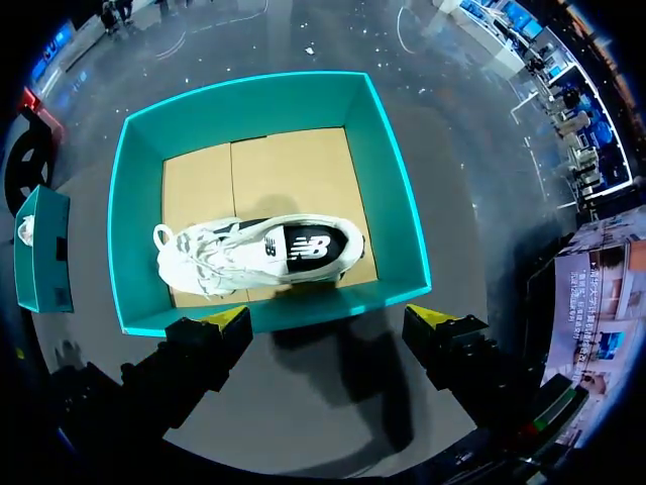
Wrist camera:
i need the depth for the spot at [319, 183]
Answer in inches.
13.7 in
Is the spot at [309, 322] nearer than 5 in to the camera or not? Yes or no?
No
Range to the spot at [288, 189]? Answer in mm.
338 mm
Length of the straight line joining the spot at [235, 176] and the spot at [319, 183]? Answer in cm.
14.2 cm
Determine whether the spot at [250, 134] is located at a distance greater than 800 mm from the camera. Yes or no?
No
